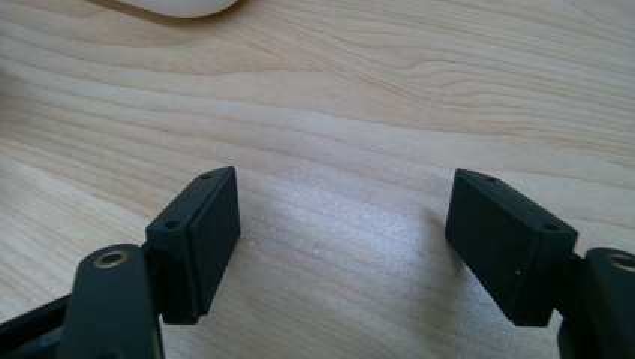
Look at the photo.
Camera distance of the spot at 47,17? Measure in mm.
Roughly 155 mm
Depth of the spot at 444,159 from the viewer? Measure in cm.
Roughly 11.7 cm
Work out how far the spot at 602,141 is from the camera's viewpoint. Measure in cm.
Roughly 12.1 cm
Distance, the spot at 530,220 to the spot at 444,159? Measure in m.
Roughly 0.055 m
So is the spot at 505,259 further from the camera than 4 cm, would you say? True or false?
True
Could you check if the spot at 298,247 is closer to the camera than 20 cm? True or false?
True
